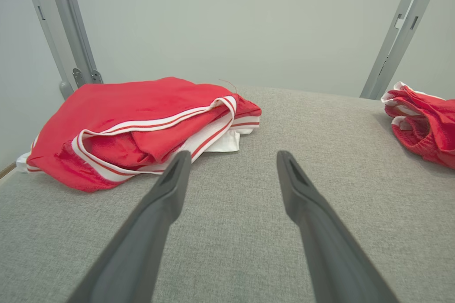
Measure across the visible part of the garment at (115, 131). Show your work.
True size ≈ 25.8 cm
Opposite edges: (20, 159), (238, 95)
Apparent size = sqrt((238 - 20)^2 + (159 - 95)^2) = 227 px
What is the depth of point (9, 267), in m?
0.162
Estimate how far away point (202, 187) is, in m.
0.221
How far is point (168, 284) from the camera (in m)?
0.159
